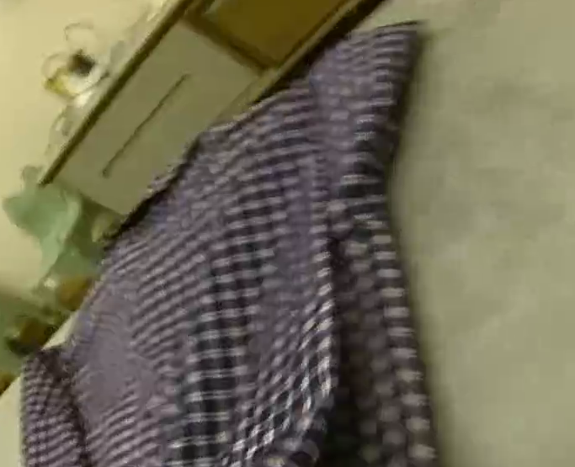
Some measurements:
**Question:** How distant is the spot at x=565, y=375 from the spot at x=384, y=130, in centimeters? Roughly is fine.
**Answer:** About 17 cm.

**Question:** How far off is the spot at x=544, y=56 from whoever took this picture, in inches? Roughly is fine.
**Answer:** Estimated at 10 in.

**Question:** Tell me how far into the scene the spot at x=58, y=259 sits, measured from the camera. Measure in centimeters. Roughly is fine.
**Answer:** I'd say 182 cm.

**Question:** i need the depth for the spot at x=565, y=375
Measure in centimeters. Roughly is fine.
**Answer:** 17 cm.

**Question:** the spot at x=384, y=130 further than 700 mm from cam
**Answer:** nope

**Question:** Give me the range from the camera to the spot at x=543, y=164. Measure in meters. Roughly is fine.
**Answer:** The spot at x=543, y=164 sits about 0.22 m away.

